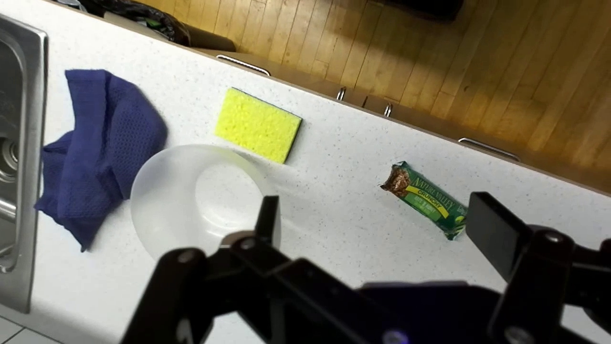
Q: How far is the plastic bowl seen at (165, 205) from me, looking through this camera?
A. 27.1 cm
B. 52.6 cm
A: B.
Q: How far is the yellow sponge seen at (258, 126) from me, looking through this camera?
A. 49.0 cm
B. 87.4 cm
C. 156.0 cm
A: A.
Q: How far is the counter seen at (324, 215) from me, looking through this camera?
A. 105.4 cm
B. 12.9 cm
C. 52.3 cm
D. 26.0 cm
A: C.
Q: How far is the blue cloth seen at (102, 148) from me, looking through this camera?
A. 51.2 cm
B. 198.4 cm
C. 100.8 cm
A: A.
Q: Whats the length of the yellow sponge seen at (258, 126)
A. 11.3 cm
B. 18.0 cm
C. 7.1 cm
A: A.
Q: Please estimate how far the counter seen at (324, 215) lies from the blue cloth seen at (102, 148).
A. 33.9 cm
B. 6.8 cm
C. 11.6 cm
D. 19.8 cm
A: A.
